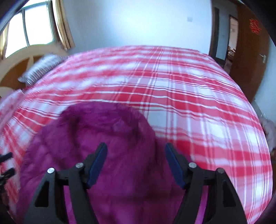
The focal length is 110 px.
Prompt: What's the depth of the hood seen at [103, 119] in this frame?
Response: ~21.9 cm.

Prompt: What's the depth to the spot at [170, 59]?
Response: ~53.9 cm.

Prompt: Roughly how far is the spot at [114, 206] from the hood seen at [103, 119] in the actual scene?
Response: ~17.3 cm.

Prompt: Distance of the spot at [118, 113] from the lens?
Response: ~20.8 cm.

